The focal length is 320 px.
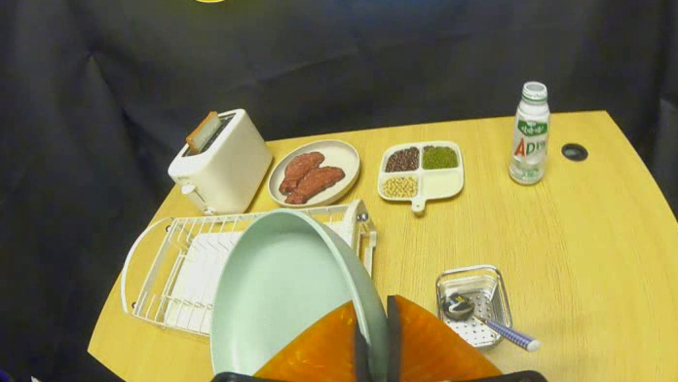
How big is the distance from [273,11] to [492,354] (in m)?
0.86

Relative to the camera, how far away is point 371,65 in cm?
71.4

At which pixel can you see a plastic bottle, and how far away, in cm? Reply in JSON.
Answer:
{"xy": [531, 135], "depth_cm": 40.4}

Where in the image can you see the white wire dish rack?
(171,269)

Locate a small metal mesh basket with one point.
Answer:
(472, 290)

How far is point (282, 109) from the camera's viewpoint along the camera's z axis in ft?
2.80

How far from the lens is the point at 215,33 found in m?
0.69

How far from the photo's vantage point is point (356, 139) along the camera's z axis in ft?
2.45

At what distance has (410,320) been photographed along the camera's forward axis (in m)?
0.12

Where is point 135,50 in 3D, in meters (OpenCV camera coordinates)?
(-0.640, -0.466, 0.730)

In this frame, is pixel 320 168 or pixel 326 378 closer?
pixel 326 378

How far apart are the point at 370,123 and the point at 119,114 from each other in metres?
0.86

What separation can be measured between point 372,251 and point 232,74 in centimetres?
65.6

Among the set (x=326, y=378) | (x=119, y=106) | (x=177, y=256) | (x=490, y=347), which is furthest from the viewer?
(x=119, y=106)

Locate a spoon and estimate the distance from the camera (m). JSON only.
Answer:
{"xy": [491, 324], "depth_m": 0.293}

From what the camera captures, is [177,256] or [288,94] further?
[288,94]

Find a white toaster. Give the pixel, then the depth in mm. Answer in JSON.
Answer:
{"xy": [222, 163], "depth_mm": 602}

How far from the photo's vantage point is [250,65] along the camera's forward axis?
75.9 centimetres

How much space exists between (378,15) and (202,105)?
0.58 m

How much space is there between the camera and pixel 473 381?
0.07 m

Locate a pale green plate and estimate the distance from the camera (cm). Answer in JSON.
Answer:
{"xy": [281, 285], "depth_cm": 21.4}

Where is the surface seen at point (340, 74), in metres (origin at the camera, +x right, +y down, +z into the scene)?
(-0.003, -0.331, 0.748)

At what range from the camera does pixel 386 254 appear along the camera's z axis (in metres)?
0.48
